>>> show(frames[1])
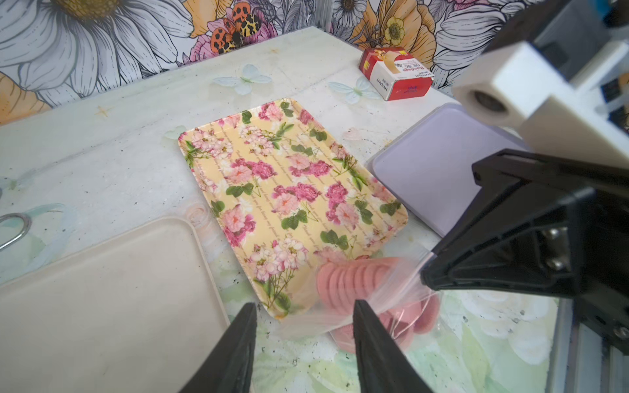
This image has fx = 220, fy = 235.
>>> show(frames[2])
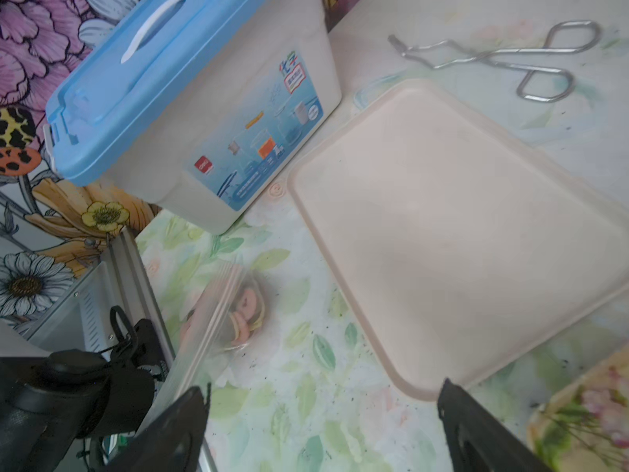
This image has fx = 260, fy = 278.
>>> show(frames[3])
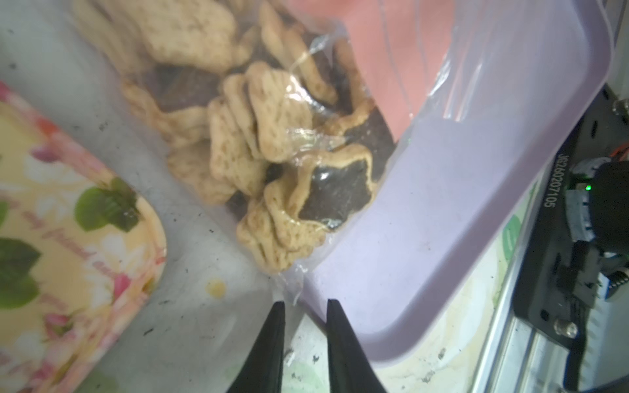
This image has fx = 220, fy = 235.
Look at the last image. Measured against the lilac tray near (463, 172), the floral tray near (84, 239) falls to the left in the image.
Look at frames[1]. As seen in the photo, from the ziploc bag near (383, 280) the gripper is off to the left.
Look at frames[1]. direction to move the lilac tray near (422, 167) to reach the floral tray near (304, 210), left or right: left
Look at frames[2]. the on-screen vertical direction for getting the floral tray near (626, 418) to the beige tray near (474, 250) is up
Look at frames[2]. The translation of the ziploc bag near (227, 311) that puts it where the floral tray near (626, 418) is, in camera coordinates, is 29 centimeters right, 4 centimeters down and 9 centimeters back.
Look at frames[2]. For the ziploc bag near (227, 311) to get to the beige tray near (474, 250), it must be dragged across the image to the right.
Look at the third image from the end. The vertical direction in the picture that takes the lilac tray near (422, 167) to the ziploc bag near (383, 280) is down.
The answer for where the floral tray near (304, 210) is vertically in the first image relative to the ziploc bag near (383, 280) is up.
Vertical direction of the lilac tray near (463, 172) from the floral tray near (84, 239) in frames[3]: up
